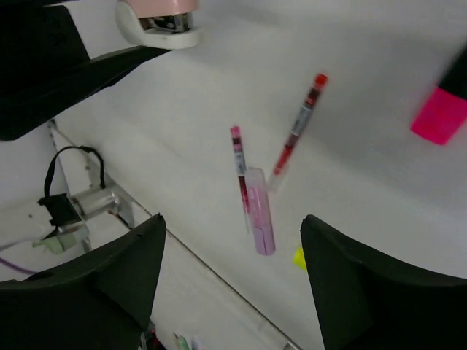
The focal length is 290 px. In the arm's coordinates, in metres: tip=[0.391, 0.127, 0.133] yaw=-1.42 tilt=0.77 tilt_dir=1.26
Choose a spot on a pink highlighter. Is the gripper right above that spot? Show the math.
Pink highlighter: at (439, 117)
Going straight down, the gripper lands at: (347, 135)
Error right in the picture ≈ 0.062 m
Error up in the picture ≈ 0.034 m
Picture right, in the arm's axes = (cos(yaw), sin(yaw)) = (cos(-1.42), sin(-1.42)) = (0.150, -0.989)
Picture up, in the arm's axes = (-sin(yaw), cos(yaw)) = (0.989, 0.150)
Move = error right · picture right + error up · picture up = 0.062 · (0.150, -0.989) + 0.034 · (0.989, 0.150) = (0.043, -0.056) m
New position = tip + move = (0.391, 0.127) + (0.043, -0.056) = (0.434, 0.071) m
Distance to move = √(0.043² + (-0.056)²) = 0.071 m
Lined up (within 0.02 m)? 0.071 ≥ 0.02, so no
